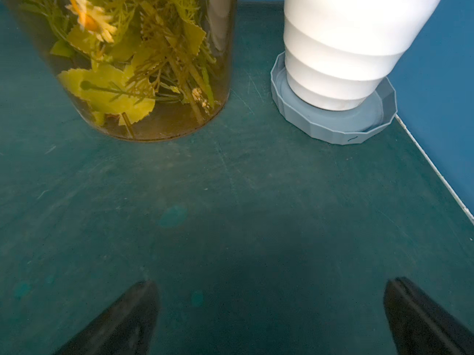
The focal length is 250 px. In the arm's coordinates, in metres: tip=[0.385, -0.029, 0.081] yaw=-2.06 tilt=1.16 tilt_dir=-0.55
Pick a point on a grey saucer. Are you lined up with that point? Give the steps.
Grey saucer: pixel (350, 126)
Spot straight below the gripper: (256, 335)
Error right in the picture ≈ 0.092 m
Error up in the picture ≈ 0.174 m
Picture right, in the arm's axes = (cos(yaw), sin(yaw)) = (cos(-2.06), sin(-2.06)) = (-0.470, -0.883)
Picture up, in the arm's axes = (-sin(yaw), cos(yaw)) = (0.883, -0.470)
Move = error right · picture right + error up · picture up = 0.092 · (-0.470, -0.883) + 0.174 · (0.883, -0.470) = (0.110, -0.163) m
New position = tip + move = (0.385, -0.029) + (0.110, -0.163) = (0.495, -0.192) m
Distance to move = √(0.110² + (-0.163)²) = 0.197 m
Lined up (within 0.02 m)? 0.197 ≥ 0.02, so no
